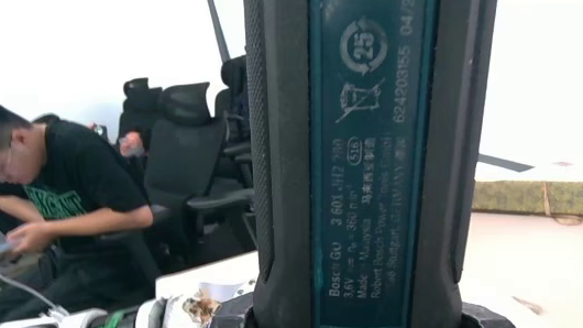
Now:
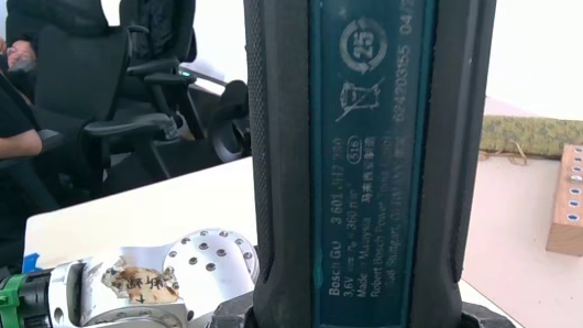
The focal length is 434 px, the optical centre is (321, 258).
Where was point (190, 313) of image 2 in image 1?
out of view
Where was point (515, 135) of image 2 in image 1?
out of view
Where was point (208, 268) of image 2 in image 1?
hidden
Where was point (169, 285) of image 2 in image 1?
out of view
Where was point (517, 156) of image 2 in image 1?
out of view
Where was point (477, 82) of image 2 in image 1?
on the gripper
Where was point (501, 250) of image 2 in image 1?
out of view
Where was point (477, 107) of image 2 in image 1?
on the gripper
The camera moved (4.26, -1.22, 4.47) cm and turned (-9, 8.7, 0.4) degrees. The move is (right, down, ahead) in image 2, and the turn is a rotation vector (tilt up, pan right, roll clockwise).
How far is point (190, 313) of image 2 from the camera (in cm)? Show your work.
Match in image 1: out of view, so can't triangulate
Depth ≈ 23.1 cm
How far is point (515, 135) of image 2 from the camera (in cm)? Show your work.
Match in image 1: out of view, so can't triangulate
Depth ≈ 59.3 cm
